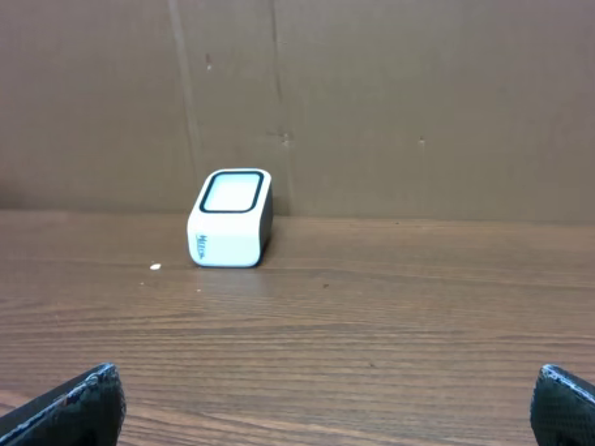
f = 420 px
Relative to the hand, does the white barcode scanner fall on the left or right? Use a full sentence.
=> To center on the white barcode scanner, the arm must translate left.
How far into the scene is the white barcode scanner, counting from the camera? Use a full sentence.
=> In this image, the depth of the white barcode scanner is roughly 20.2 in.
